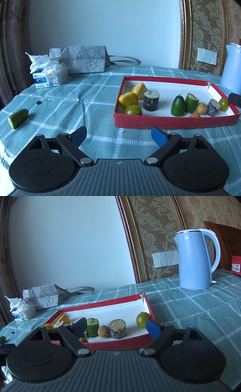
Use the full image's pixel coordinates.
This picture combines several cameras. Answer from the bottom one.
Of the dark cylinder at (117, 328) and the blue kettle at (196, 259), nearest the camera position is the dark cylinder.
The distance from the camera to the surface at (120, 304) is 36.1 cm.
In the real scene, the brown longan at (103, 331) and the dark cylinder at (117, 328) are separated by 3.6 cm, point to point.
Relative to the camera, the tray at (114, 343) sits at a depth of 17.9 cm.
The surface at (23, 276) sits 85.7 cm from the camera.
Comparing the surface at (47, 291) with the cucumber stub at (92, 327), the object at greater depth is the surface at (47, 291).
